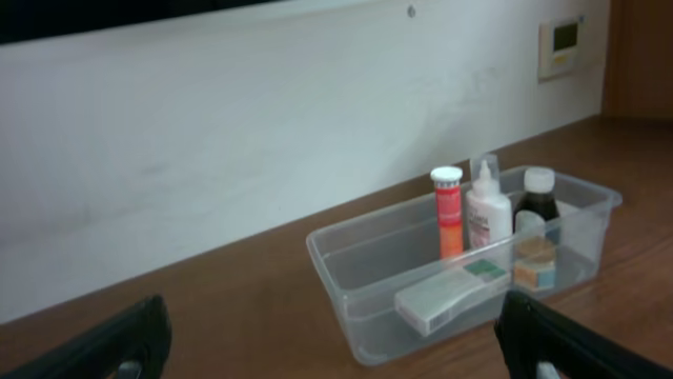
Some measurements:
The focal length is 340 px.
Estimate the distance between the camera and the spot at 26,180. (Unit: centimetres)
~50.5 cm
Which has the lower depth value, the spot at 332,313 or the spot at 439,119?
the spot at 332,313
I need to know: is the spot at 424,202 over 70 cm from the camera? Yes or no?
no
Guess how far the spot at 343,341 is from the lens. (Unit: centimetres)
~37.5 cm
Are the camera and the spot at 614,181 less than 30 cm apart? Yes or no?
no
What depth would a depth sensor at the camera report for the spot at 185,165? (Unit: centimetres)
~58.4 cm
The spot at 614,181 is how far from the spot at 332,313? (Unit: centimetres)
~52.9 cm
